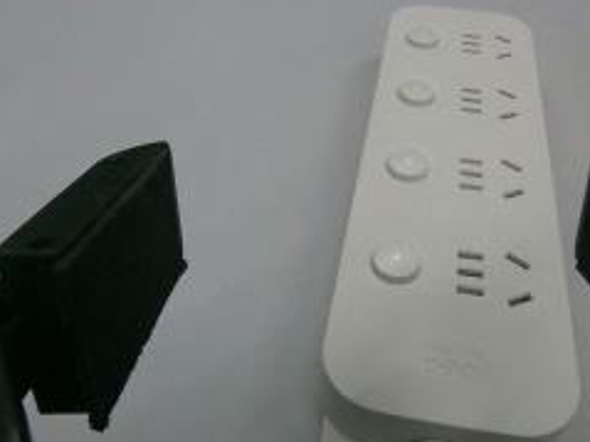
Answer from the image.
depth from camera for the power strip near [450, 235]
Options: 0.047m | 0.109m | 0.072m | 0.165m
0.165m
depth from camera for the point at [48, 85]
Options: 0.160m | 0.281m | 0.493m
0.281m
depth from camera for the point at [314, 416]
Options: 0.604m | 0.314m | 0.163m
0.163m
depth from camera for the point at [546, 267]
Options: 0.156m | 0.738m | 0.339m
0.156m
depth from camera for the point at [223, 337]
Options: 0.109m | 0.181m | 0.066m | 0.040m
0.181m
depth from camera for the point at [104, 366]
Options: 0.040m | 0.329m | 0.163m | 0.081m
0.081m
